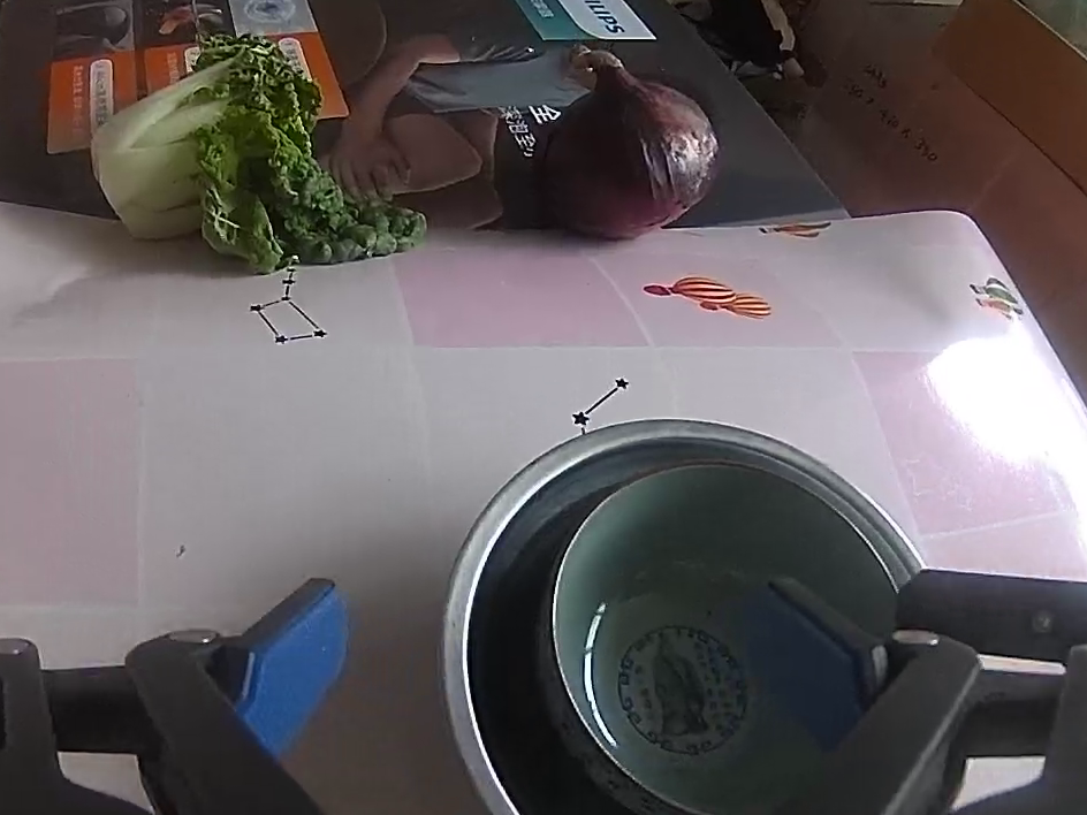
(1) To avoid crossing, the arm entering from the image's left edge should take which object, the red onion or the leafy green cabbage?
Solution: The leafy green cabbage.
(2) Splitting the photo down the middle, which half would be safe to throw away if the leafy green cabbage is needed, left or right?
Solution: Right.
